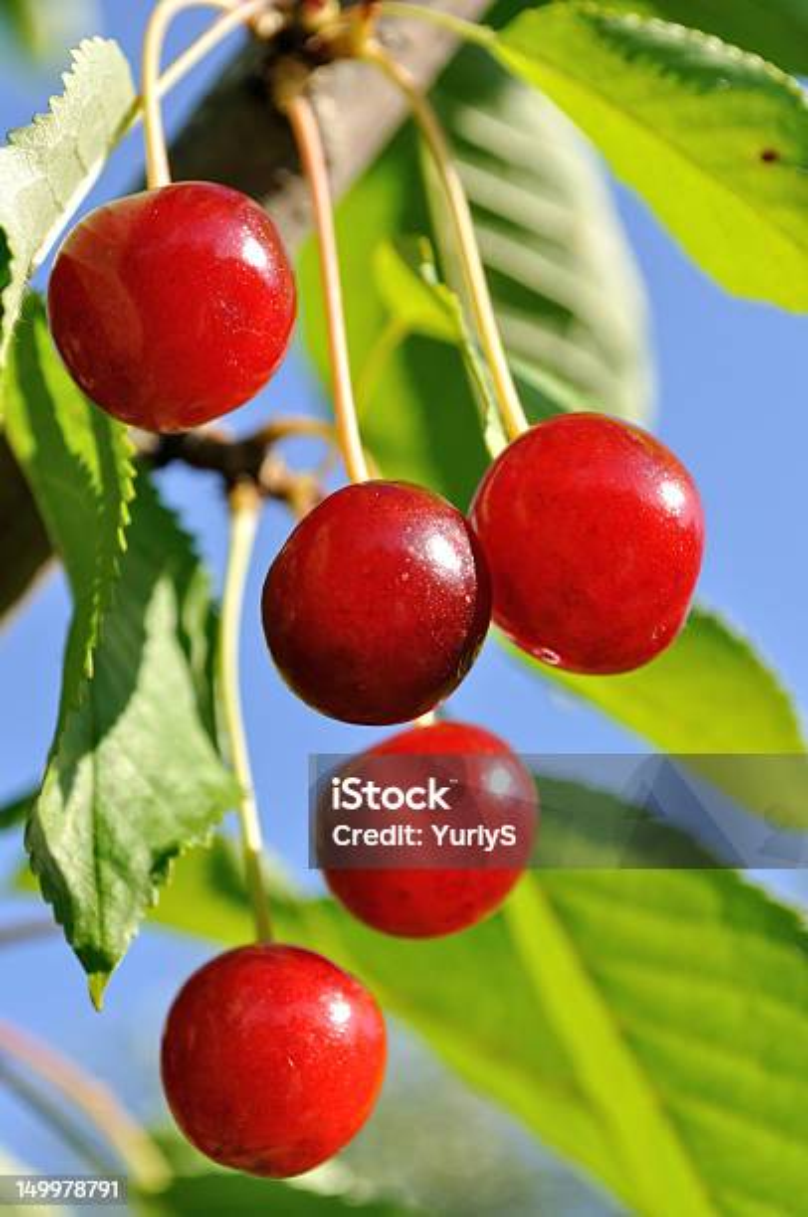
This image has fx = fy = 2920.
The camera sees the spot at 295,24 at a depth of 0.273 m.
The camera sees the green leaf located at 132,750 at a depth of 0.250 m.
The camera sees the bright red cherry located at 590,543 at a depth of 0.219 m.
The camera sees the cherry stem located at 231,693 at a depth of 0.271 m.
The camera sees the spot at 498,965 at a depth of 0.356 m.
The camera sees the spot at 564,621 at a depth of 0.219 m.
